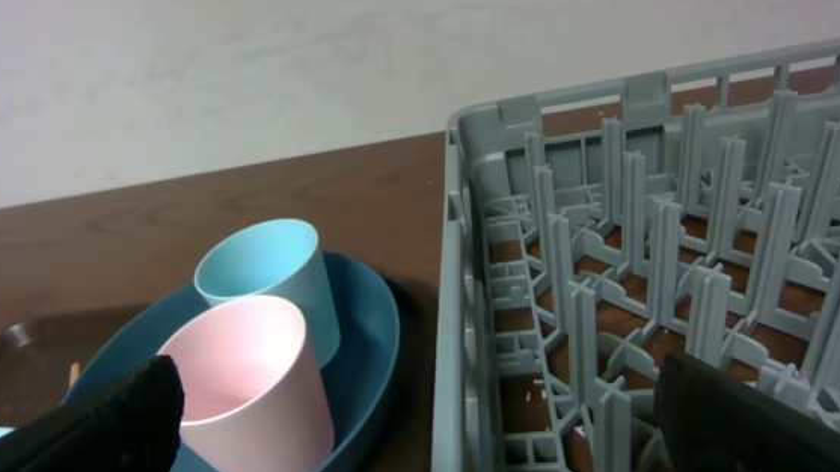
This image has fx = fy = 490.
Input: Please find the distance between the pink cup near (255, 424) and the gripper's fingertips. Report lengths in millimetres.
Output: 128mm
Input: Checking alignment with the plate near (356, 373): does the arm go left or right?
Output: Left
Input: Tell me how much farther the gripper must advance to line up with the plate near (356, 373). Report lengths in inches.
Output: 6.5in
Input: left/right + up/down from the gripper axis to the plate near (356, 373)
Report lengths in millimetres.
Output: Left by 33mm, then down by 144mm
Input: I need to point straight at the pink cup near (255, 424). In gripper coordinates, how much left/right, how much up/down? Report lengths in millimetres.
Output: Left by 61mm, then down by 86mm
